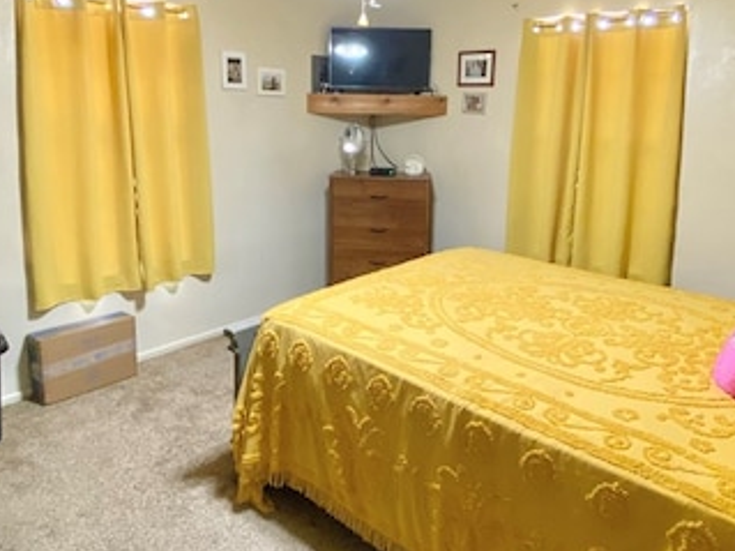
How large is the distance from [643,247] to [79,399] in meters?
3.00

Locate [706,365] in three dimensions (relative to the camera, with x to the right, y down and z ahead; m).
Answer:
(1.08, 0.27, 1.99)

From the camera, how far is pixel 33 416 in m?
2.98

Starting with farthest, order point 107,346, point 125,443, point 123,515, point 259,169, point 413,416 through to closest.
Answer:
point 259,169, point 107,346, point 125,443, point 123,515, point 413,416

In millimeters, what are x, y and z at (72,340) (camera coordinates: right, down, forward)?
(-1462, 295, 3115)

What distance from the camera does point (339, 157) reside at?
4303 mm

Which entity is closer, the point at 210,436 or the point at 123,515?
the point at 123,515

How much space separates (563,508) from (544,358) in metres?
0.53

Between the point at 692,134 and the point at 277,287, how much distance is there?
2.65 meters

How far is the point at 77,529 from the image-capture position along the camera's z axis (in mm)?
2251

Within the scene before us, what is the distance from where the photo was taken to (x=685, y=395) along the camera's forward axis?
5.88 ft

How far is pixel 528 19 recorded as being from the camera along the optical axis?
11.3 ft

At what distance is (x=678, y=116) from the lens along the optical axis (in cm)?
304

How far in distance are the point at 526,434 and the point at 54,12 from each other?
9.05 feet

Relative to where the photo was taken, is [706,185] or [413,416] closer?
[413,416]

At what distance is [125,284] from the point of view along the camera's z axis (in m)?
3.34

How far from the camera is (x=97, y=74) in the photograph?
2981mm

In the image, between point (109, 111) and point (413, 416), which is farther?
point (109, 111)

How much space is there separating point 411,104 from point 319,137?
0.69m

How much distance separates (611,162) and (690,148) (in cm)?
38

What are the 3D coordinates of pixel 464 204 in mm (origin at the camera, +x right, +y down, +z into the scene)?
(642, -498, 4024)

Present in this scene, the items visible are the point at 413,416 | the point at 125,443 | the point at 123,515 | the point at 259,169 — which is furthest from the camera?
the point at 259,169

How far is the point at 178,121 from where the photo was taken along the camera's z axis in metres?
3.33
